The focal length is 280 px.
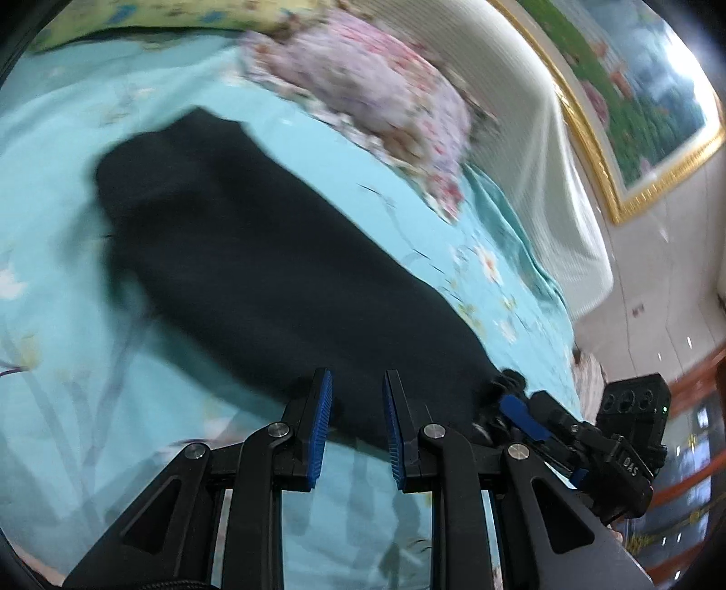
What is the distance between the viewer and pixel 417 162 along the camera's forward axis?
1.348 ft

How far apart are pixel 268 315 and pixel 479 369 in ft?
0.730

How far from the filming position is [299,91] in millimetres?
293

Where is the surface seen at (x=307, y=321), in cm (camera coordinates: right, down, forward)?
(-2.8, 0.9, 15.7)

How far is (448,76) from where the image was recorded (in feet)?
1.256

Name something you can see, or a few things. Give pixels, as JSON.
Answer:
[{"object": "turquoise floral bed sheet", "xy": [54, 191]}]

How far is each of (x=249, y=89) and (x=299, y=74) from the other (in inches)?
3.73

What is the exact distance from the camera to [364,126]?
0.367 metres

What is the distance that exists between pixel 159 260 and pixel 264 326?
0.206 feet

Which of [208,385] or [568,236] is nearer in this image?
[208,385]

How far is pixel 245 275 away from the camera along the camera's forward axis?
5.47 inches

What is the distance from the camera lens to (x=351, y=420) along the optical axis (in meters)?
0.155

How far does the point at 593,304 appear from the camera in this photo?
33.65 inches

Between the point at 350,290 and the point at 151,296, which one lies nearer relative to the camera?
the point at 151,296

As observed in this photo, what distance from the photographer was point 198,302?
0.114 m

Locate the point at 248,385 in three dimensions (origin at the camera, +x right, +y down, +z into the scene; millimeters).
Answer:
(-56, 42, 132)

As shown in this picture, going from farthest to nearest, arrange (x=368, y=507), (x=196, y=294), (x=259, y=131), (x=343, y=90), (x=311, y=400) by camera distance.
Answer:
(x=343, y=90) → (x=259, y=131) → (x=368, y=507) → (x=196, y=294) → (x=311, y=400)

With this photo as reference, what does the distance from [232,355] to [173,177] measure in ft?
0.315
